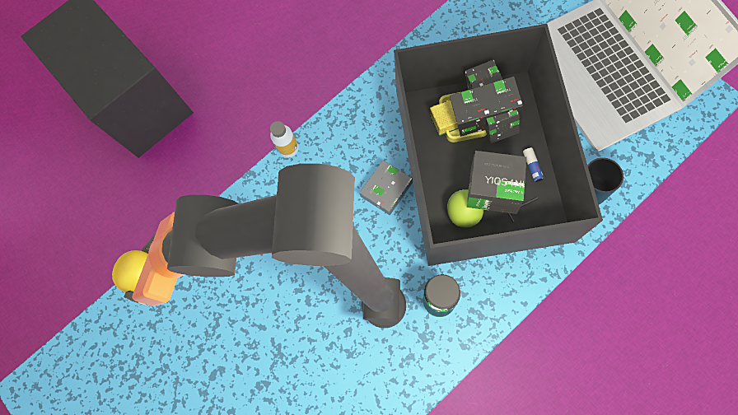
the bottle at (283, 139) range from camera (inches): 44.7
camera-to-spot at (469, 128) distance (inches): 43.8
depth of the box at (485, 104) (inches): 42.2
nearest pick (the laptop at (640, 61), the spot at (143, 148)): laptop at (640, 61)
distance camera to the battery at (533, 165) (inches): 44.9
camera-to-spot at (189, 406) distance (inches): 42.4
